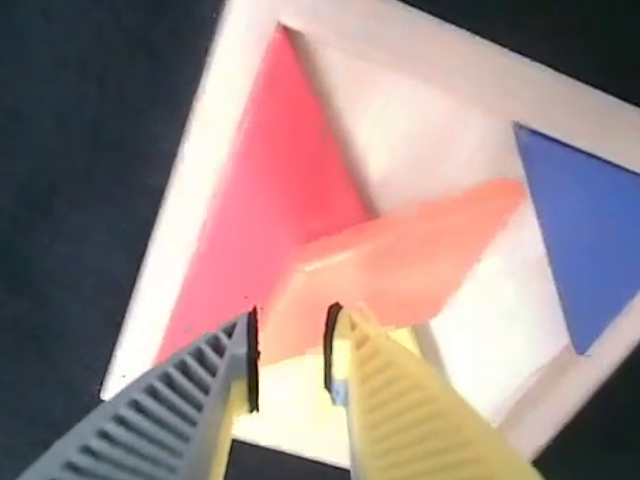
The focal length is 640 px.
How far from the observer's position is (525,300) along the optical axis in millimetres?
166

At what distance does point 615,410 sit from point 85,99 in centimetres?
16.9

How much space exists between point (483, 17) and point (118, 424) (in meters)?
0.100

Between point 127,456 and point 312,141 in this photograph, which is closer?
point 127,456

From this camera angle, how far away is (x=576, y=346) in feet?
0.571

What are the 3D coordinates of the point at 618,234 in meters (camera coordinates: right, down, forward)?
(0.069, -0.001, 0.152)

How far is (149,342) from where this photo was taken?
0.170 m

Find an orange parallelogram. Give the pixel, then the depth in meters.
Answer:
(397, 265), 0.151 meters

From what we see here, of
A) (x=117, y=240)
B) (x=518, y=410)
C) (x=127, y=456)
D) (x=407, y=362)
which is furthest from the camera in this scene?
(x=518, y=410)

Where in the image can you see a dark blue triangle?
(595, 213)

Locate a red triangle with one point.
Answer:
[265, 187]

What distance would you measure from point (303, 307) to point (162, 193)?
0.044 meters

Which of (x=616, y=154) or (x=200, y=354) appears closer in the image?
(x=200, y=354)

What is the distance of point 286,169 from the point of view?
141 millimetres

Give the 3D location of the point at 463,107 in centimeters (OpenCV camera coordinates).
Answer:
(3.0, -2.8, 13.6)

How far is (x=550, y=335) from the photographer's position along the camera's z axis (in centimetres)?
17.4

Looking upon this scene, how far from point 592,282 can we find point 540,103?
50 millimetres

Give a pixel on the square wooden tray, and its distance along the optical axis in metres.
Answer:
(446, 47), 0.127 metres

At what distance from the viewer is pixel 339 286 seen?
0.507 feet

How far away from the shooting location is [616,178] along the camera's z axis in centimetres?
14.4

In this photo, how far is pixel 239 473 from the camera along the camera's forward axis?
0.670 feet
